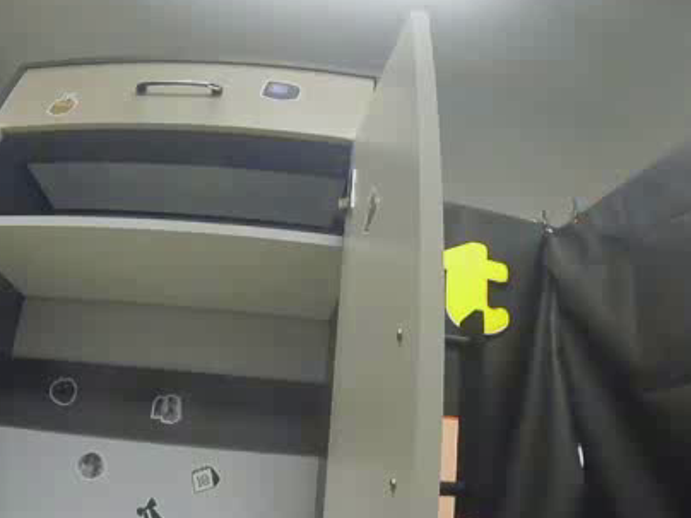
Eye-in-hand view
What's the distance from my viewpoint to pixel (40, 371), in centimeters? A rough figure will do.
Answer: It's 72 cm away.
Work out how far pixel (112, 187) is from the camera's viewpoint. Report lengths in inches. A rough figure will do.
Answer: Roughly 30 in.
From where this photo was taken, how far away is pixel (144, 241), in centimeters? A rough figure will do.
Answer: Pixel (144, 241) sits about 62 cm away.
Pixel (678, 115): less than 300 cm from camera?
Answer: Yes.
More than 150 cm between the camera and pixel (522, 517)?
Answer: No.
